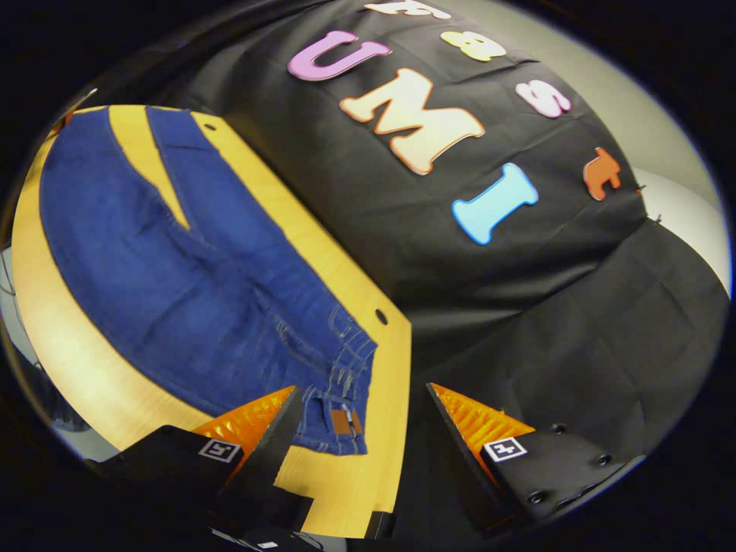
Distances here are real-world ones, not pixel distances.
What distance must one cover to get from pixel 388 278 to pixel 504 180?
1.675 ft

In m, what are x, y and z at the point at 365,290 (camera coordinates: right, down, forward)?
(-0.008, 0.047, 0.706)

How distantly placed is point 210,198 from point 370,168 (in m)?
0.428

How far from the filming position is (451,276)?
75.6cm

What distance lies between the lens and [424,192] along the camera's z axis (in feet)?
2.071

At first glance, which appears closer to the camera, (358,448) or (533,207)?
(358,448)

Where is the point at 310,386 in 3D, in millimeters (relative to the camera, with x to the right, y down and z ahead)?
(-80, 176, 304)

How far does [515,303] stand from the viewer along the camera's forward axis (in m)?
0.786

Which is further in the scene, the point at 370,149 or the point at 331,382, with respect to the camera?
the point at 370,149

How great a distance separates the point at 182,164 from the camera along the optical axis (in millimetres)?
332

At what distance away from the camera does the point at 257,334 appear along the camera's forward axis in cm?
29.6

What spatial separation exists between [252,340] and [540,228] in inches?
33.00

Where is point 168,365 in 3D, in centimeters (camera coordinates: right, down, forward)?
(-19.9, 9.9, 16.6)

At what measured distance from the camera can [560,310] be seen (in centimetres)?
67.1

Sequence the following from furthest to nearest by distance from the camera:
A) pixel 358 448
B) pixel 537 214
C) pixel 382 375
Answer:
pixel 537 214, pixel 382 375, pixel 358 448

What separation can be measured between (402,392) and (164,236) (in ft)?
1.849

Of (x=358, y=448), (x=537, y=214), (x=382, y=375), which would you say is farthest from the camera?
(x=537, y=214)

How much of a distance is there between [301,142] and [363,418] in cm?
78.6

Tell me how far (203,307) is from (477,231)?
701 mm

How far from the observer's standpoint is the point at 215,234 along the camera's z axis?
1.115 feet

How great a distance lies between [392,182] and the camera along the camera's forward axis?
0.629m

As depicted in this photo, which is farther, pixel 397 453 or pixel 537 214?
pixel 537 214

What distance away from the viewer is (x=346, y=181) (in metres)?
0.645
